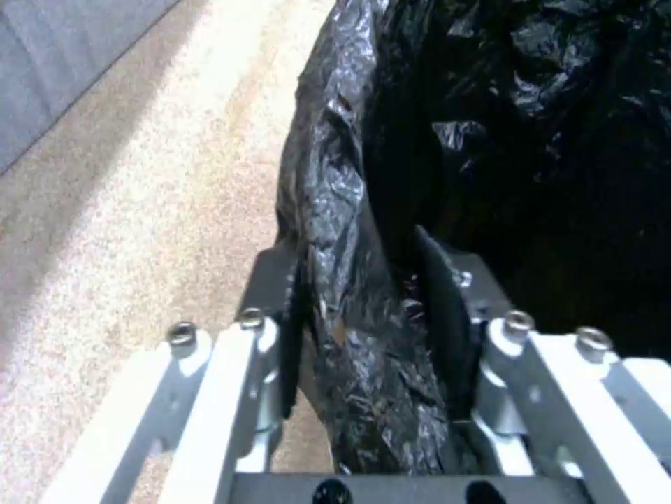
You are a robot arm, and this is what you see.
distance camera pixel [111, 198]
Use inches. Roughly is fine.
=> 17 inches
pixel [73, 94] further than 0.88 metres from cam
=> no
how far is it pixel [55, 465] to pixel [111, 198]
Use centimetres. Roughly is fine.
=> 23 centimetres
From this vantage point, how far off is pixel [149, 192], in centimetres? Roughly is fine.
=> 43 centimetres
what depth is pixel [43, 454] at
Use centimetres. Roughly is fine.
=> 31 centimetres
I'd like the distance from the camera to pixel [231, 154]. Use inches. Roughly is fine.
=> 18 inches
